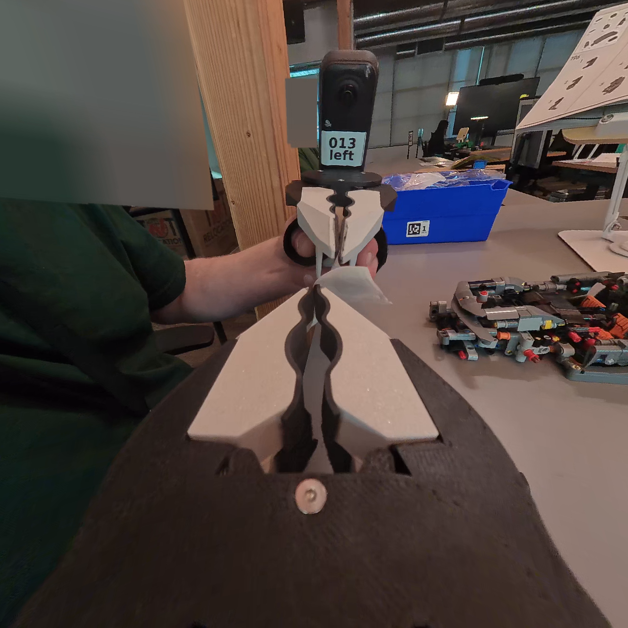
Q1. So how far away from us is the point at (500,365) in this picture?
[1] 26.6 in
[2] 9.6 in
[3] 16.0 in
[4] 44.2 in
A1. [2] 9.6 in

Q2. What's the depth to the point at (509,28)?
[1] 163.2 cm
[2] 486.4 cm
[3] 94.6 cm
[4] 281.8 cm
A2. [2] 486.4 cm

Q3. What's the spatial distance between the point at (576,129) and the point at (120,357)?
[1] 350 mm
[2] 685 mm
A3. [2] 685 mm

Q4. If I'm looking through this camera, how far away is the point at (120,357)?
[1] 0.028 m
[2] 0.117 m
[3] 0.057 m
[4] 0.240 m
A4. [4] 0.240 m

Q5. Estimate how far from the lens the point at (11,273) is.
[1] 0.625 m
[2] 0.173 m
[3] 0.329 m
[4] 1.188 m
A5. [2] 0.173 m

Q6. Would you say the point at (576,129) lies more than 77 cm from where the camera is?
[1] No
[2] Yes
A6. [1] No

